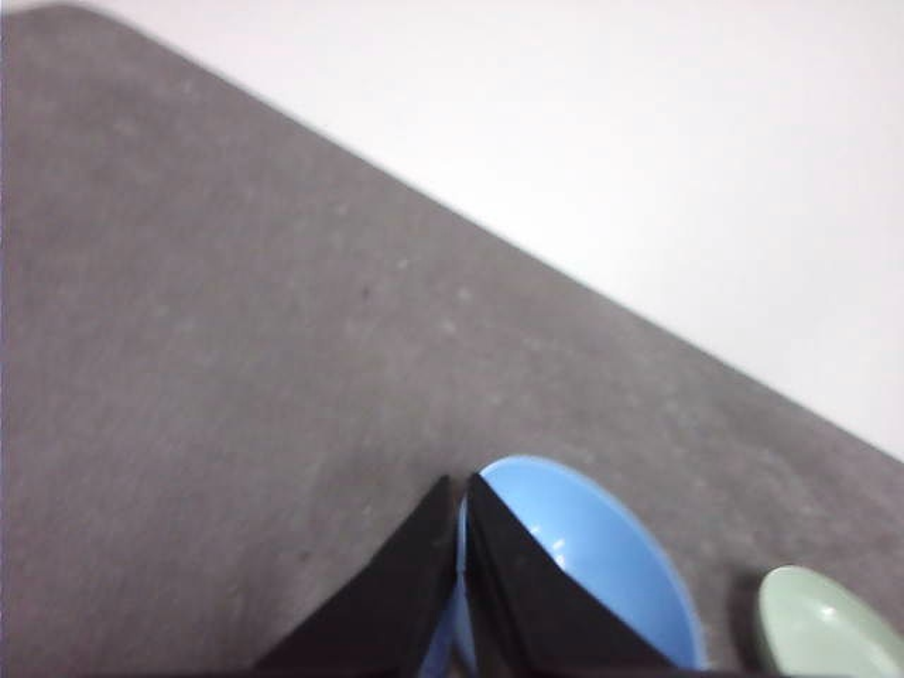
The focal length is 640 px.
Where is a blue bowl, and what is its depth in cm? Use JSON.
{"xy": [585, 528], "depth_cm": 36.5}
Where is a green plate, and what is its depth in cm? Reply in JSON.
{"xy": [814, 627], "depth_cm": 48.2}
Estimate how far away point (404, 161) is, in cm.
71.5
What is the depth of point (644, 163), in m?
0.727
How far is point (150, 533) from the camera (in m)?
0.262
